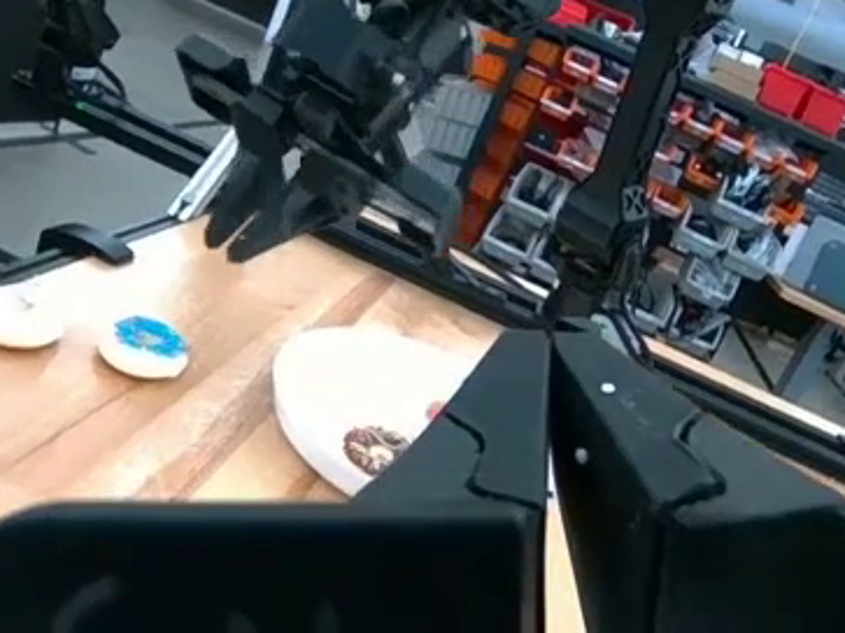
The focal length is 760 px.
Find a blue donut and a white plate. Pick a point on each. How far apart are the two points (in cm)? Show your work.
Blue donut: at (145, 333), depth ≈ 44.5 cm
White plate: at (357, 375), depth ≈ 51.2 cm
Difference in the image plane ≈ 12.2 cm
Depth difference = 51.2 − 44.5 = 6.7 cm
Straight-line distance = √(difference in the image plane² + depth difference²) = √(12.2² + 6.7²) = 13.9 cm
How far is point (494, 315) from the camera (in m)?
0.746
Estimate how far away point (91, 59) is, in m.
0.791
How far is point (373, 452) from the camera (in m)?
0.428
